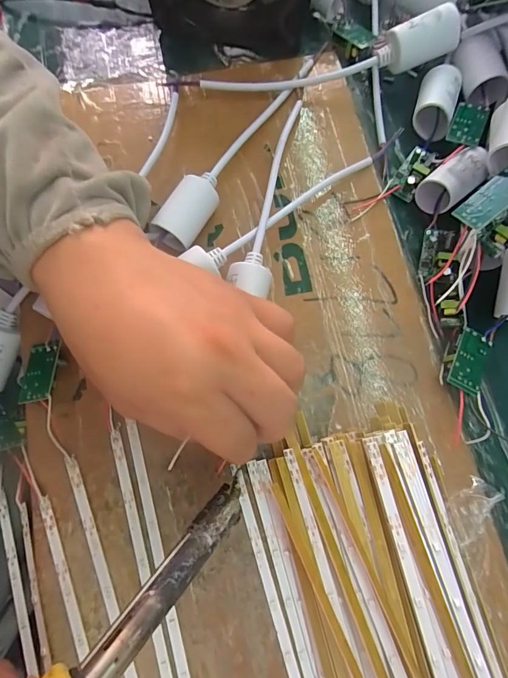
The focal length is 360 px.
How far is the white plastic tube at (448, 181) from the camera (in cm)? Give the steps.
Edges: (419, 208), (487, 153)
Actual size ≈ 6.0 cm
Apparent size = √((487 - 419)² + (208 - 153)²) = 87 px
Depth = focal length · actual size / apparent size = 360 · 6.0 / 87 = 24.8 cm
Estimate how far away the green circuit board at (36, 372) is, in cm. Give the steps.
Edges: (45, 343), (32, 402)
Actual size ≈ 3.7 cm
Apparent size = √((45 - 32)² + (402 - 343)²) = 60 px
Depth = focal length · actual size / apparent size = 360 · 3.7 / 60 = 22.2 cm
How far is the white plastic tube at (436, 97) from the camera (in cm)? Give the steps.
Edges: (447, 63), (425, 141)
Actual size ≈ 5.8 cm
Apparent size = √((447 - 425)² + (141 - 63)²) = 81 px
Depth = focal length · actual size / apparent size = 360 · 5.8 / 81 = 25.8 cm
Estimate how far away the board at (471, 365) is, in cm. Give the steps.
Edges: (477, 332), (460, 390)
Actual size ≈ 3.7 cm
Apparent size = √((477 - 460)² + (390 - 332)²) = 60 px
Depth = focal length · actual size / apparent size = 360 · 3.7 / 60 = 22.2 cm
